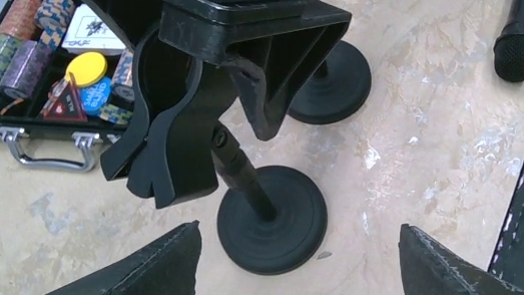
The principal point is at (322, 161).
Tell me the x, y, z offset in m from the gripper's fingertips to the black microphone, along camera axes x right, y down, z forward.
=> (0.208, -0.139, 0.283)
